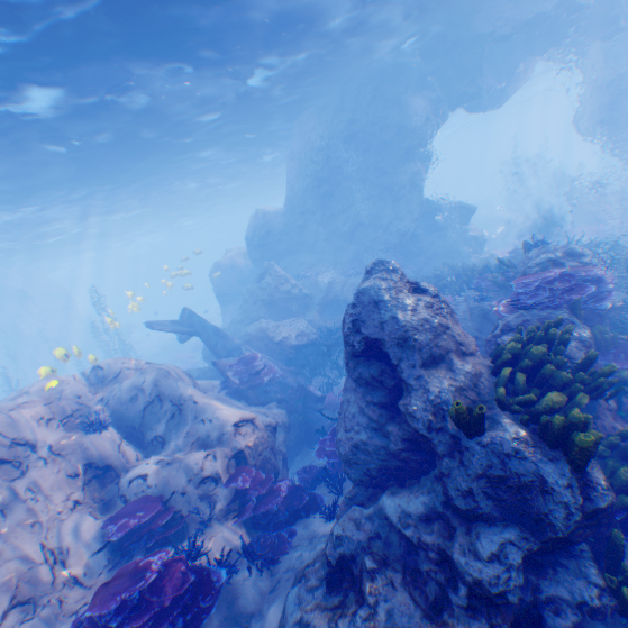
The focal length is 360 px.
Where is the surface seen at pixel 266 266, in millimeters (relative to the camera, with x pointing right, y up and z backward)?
(-2603, 2621, -19726)

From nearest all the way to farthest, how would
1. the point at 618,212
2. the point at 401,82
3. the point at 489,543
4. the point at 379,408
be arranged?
the point at 489,543 < the point at 379,408 < the point at 401,82 < the point at 618,212

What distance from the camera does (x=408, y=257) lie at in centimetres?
2179

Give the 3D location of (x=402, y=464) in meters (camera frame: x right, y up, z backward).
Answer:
(1.43, -2.41, -5.84)

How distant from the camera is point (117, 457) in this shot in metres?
7.96

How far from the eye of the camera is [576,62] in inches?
829

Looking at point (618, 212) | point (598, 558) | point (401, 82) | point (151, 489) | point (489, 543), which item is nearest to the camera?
point (489, 543)

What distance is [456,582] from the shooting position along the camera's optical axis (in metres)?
4.06

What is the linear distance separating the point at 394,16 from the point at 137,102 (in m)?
10.8

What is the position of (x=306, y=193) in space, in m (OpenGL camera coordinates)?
(-0.49, 7.47, -22.09)

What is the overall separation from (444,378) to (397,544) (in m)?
2.34

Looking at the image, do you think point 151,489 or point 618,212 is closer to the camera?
point 151,489

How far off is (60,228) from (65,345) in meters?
15.8

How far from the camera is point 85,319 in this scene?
44439 mm

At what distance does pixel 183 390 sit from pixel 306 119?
18.5 meters

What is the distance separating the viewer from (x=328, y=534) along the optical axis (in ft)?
20.4

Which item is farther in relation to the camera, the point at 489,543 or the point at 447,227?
the point at 447,227

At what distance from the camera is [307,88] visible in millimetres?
18095

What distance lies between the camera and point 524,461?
426cm

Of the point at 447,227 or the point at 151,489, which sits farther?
the point at 447,227

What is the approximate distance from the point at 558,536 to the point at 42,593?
23.4 ft

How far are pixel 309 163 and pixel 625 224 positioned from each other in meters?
17.9

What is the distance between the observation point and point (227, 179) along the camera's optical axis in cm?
3175
